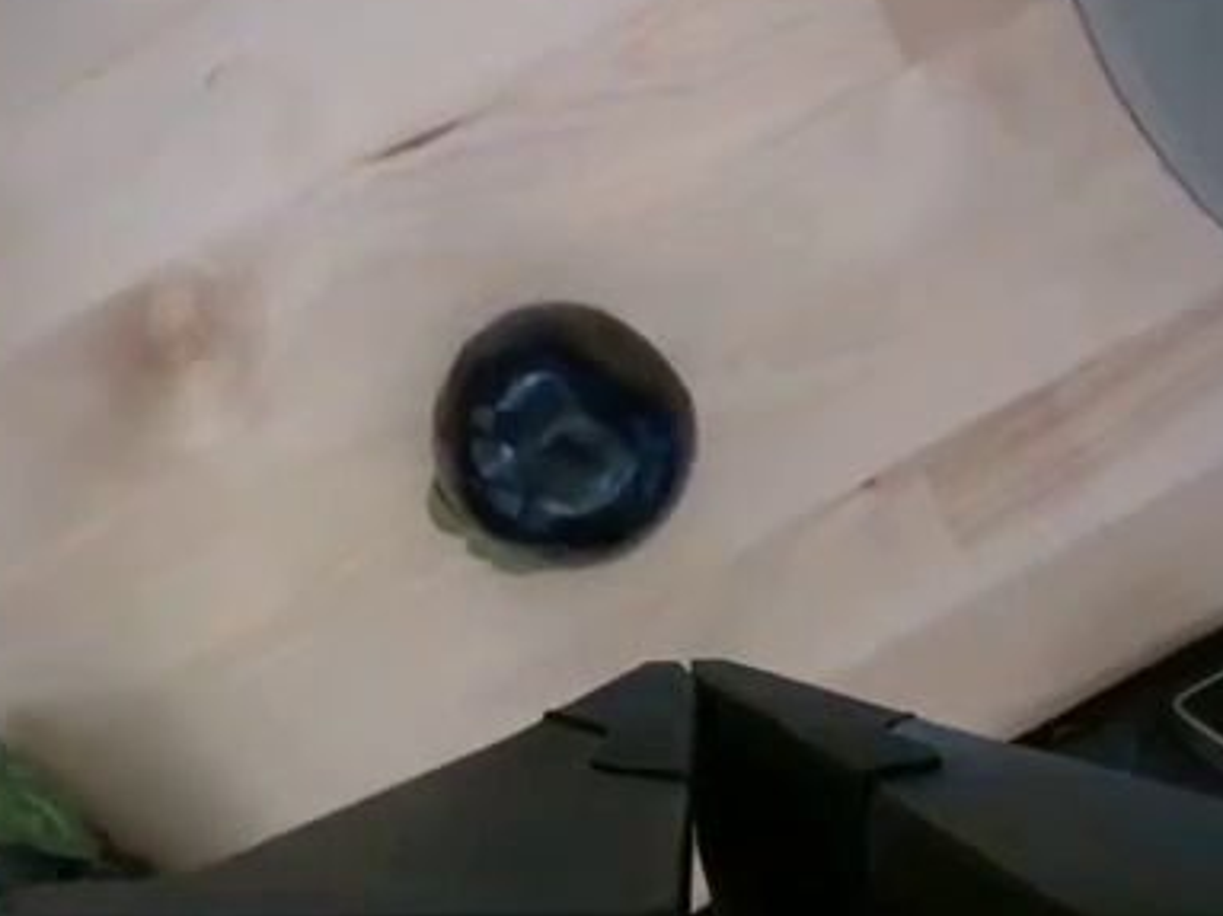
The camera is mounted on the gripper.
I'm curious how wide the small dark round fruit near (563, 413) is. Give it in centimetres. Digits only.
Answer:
5.9
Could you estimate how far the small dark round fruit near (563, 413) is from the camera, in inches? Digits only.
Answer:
8.9
